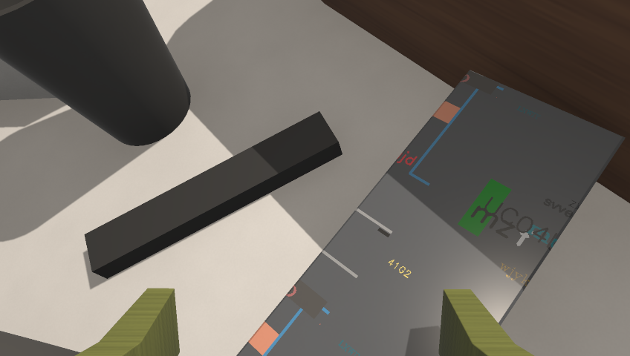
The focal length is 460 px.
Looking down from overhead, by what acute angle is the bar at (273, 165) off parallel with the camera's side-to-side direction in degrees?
roughly 25°
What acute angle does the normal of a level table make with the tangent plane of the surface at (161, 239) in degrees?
roughly 1°
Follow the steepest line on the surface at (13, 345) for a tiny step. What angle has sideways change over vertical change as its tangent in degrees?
roughly 1°
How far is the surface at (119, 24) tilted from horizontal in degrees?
roughly 84°
